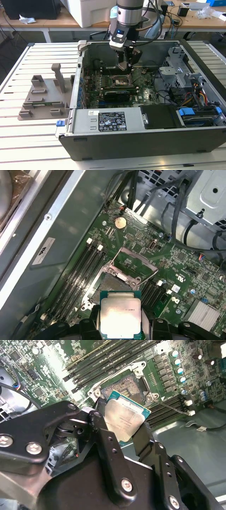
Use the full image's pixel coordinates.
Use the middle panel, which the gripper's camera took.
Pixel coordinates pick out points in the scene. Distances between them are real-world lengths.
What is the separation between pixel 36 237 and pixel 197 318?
10.90 inches

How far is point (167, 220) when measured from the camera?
0.260 m

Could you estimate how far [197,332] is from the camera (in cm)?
9.9

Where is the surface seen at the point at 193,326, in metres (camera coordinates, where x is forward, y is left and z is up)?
(0.104, -0.061, -0.053)

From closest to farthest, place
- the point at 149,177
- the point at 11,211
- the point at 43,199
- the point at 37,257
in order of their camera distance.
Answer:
the point at 43,199 → the point at 37,257 → the point at 149,177 → the point at 11,211

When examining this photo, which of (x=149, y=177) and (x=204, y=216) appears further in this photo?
(x=149, y=177)

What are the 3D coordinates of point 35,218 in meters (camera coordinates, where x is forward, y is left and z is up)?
(0.094, 0.052, 0.026)

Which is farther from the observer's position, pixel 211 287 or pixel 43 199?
pixel 211 287

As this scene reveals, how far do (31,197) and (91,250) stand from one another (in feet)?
0.528

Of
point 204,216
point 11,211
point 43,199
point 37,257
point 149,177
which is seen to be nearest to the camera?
point 43,199

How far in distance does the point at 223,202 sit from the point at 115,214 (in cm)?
15.1

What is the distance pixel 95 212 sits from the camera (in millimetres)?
229

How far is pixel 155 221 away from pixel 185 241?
6.6 cm

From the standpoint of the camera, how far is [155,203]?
26.0 cm

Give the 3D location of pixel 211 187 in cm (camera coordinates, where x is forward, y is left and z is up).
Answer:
(16.4, -11.8, 8.2)

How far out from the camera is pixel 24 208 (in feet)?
0.876

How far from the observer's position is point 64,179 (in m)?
0.094

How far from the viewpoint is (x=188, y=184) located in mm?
181

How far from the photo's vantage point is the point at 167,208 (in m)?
0.256

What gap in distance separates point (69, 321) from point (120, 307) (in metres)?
0.144

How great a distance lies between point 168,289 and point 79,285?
15.9cm

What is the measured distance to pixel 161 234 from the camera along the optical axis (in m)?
0.247

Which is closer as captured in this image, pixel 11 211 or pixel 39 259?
pixel 39 259
